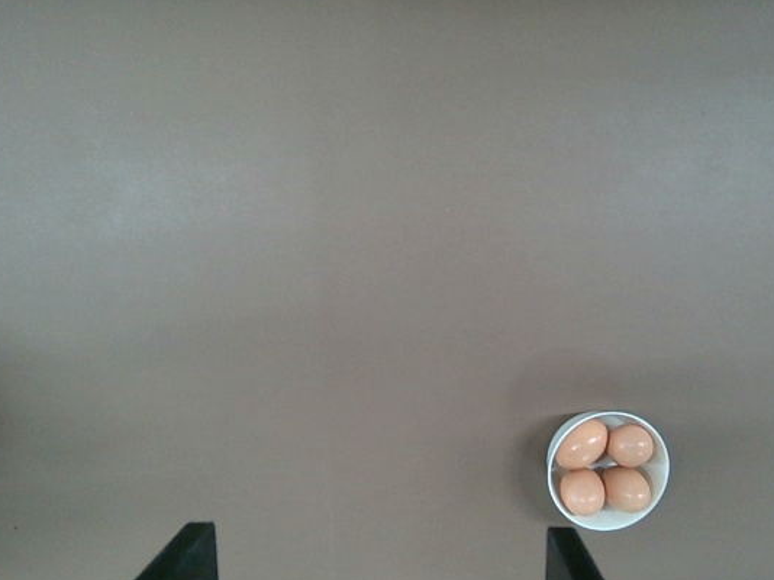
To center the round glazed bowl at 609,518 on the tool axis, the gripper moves 194 mm to the right and 162 mm down.
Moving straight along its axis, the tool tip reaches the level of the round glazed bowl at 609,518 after 361 mm.
